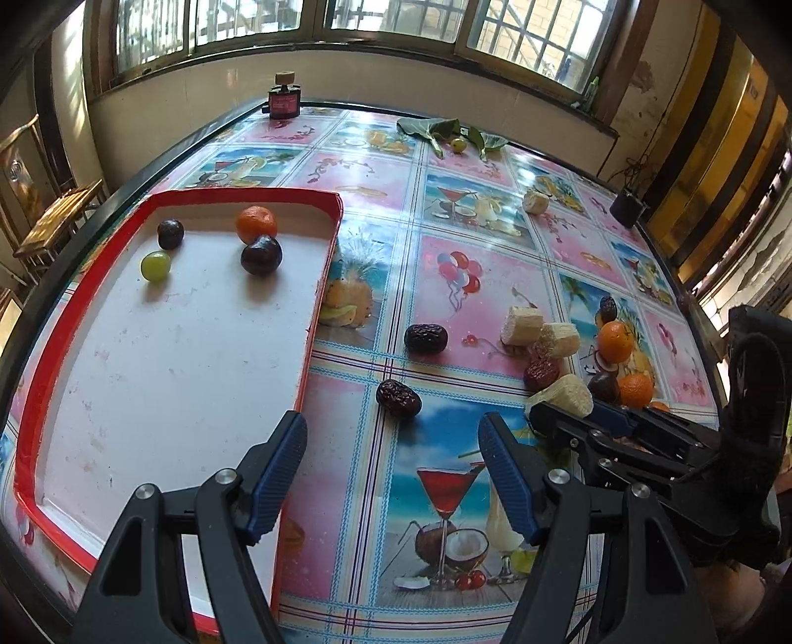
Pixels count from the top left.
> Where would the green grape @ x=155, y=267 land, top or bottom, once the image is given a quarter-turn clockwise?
top
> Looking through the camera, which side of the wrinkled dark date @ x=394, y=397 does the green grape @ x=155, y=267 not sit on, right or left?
right
